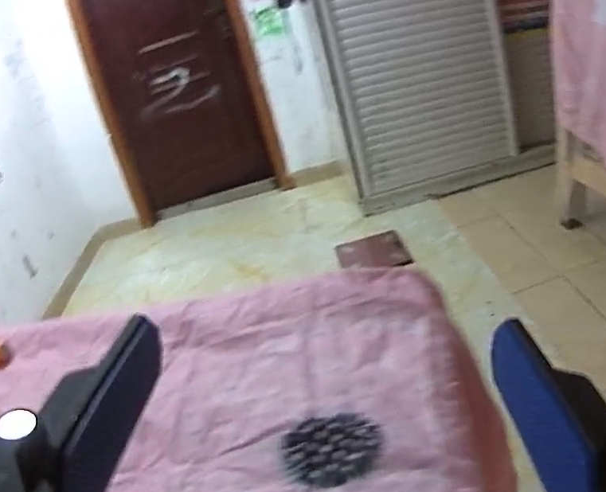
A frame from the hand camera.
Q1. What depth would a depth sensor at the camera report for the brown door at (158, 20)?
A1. 2.39 meters

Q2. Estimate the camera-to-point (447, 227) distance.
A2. 1.93 meters

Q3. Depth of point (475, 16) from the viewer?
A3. 1.83 meters

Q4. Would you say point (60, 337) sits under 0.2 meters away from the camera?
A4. no

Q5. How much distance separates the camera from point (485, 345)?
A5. 1.30 meters

